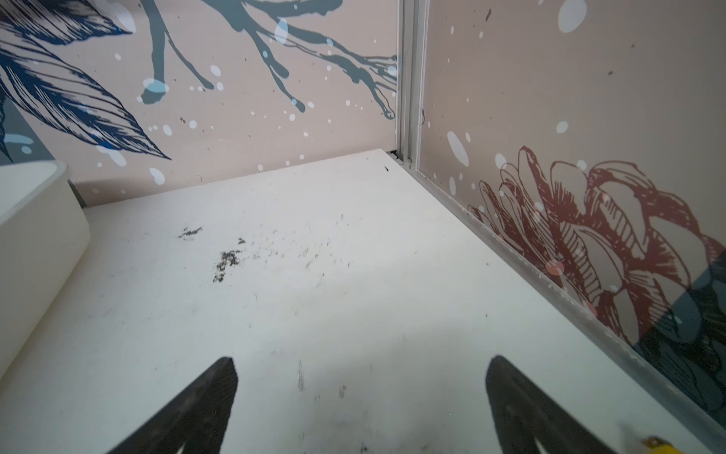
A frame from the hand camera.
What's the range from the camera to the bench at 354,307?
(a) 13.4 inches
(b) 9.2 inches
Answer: (b)
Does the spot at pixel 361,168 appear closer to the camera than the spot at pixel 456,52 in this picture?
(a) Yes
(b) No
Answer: (b)
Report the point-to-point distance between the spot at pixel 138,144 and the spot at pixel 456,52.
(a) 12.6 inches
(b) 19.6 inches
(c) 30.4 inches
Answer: (b)
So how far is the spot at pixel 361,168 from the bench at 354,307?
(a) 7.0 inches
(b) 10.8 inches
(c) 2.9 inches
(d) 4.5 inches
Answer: (b)
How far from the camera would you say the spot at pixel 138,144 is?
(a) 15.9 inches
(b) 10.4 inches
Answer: (a)
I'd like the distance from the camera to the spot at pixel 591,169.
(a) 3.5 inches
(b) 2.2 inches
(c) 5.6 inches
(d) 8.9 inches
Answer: (d)
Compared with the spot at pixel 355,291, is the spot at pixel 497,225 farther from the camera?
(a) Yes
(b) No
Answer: (a)
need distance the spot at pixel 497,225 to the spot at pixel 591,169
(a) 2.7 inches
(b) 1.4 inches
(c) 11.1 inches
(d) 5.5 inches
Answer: (d)
